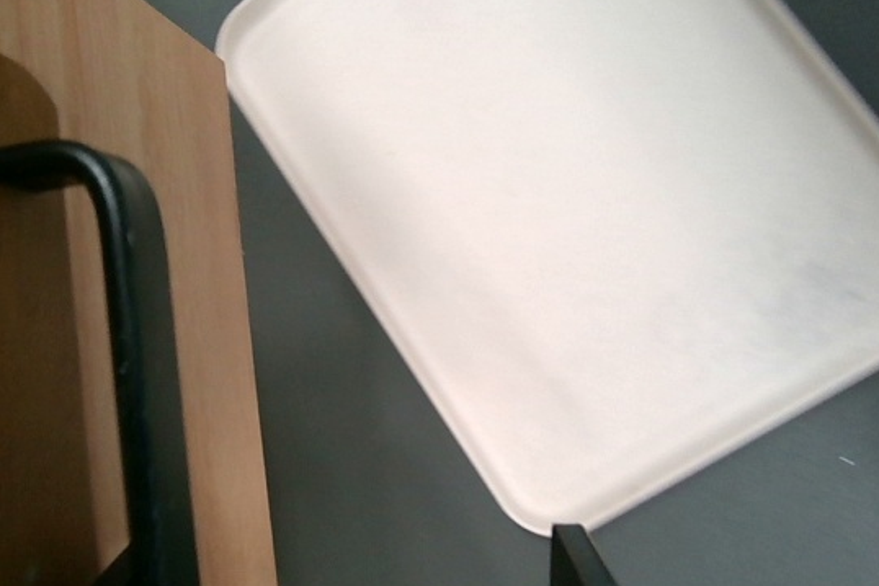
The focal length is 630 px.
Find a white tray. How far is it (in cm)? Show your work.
Position in the image: (606, 196)
Edge pixels: (367, 301), (794, 23)
Span in pixels = √((794 − 367)² + (301 − 23)²) = 510 px
True span ≈ 28.2 cm
Distance from the camera = focal length × true span / span in pixels = 630 × 28.2 / 510 = 34.8 cm
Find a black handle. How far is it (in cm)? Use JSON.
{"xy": [43, 165], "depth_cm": 13.1}
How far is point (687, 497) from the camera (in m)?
0.35
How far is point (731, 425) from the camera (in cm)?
34.6
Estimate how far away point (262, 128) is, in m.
0.41
